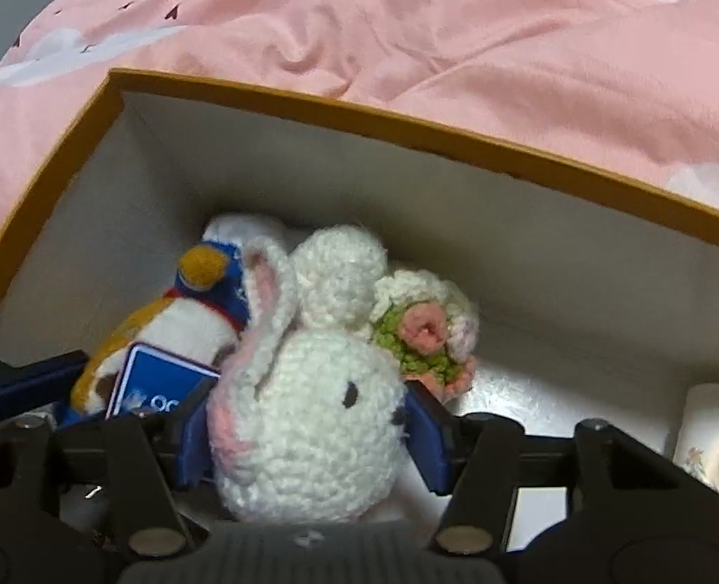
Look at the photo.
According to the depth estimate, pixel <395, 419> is 4.7 inches from the camera.
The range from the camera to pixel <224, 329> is 7.0 inches.
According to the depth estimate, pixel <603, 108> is 8.4 inches from the camera.
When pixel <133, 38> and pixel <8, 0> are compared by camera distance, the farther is pixel <8, 0>.
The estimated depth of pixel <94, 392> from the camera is 5.9 inches.
